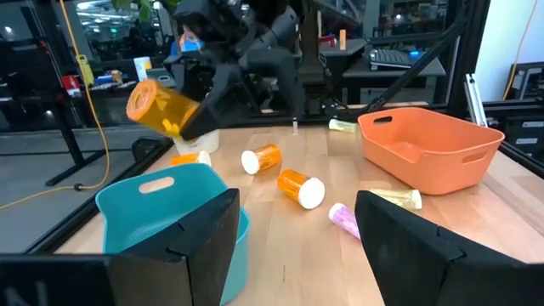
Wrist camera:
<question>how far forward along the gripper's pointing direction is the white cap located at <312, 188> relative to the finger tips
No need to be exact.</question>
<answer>28 cm forward.</answer>
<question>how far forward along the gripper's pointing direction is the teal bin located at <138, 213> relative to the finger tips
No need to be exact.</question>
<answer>25 cm forward.</answer>
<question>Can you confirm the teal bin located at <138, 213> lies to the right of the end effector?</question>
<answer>no</answer>
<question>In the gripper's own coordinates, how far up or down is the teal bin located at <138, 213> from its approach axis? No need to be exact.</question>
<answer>Move 16 cm down.</answer>
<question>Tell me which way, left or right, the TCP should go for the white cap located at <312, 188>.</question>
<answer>It's right for the white cap located at <312, 188>.</answer>
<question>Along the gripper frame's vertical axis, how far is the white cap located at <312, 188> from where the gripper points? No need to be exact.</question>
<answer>Go 13 cm down.</answer>
